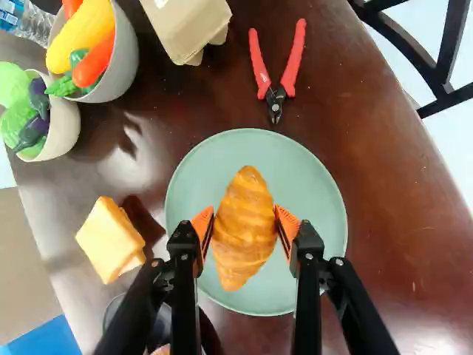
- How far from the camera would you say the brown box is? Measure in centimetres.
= 20.0
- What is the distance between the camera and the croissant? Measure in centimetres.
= 16.2
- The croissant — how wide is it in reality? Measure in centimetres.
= 6.1
